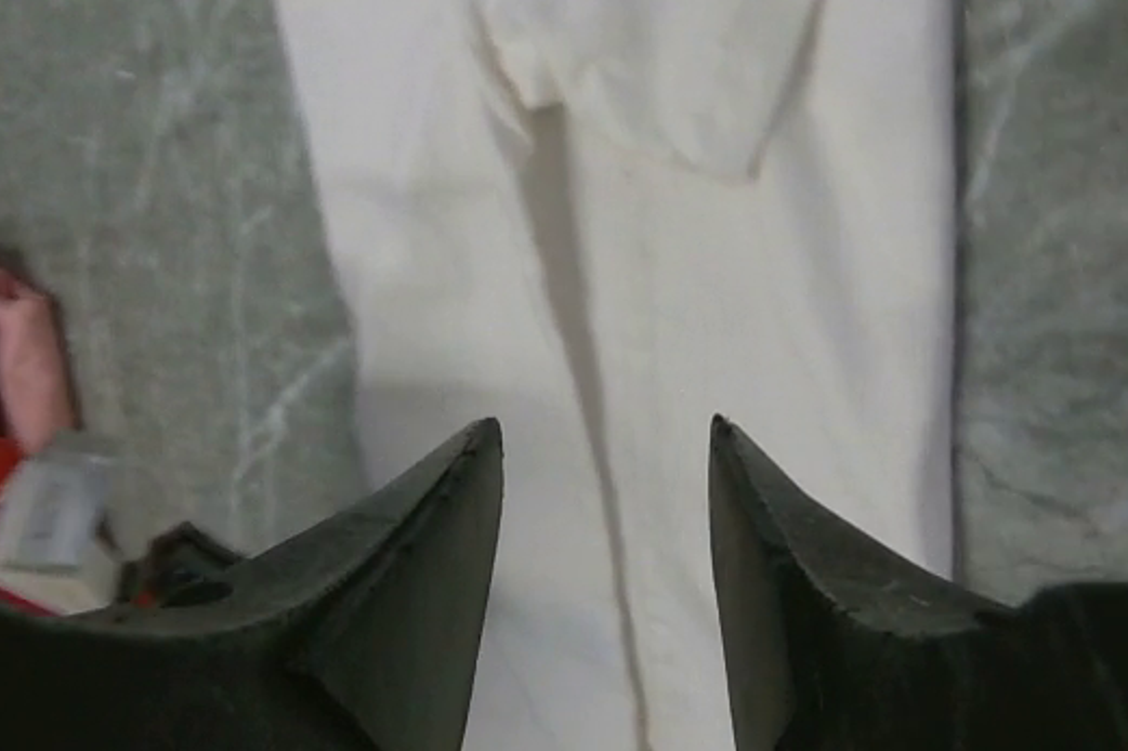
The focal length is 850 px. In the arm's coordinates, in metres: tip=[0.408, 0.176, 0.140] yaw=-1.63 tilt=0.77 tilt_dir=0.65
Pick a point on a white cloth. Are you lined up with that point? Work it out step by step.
White cloth: at (622, 68)
Going straight down, the gripper lands at: (845, 288)
Offset right in the image ≈ -0.075 m
Offset up in the image ≈ 0.061 m
Image right, in the arm's axes = (cos(yaw), sin(yaw)) = (cos(-1.63), sin(-1.63)) = (-0.059, -0.998)
Image up, in the arm's axes = (-sin(yaw), cos(yaw)) = (0.998, -0.059)
Move = offset right × image right + offset up × image up = -0.075 × (-0.059, -0.998) + 0.061 × (0.998, -0.059) = (0.065, 0.071) m
New position = tip + move = (0.408, 0.176) + (0.065, 0.071) = (0.473, 0.247) m
Length of the move = √(0.065² + 0.071²) = 0.096 m
Lined up (within 0.02 m)? 0.096 ≥ 0.02, so no
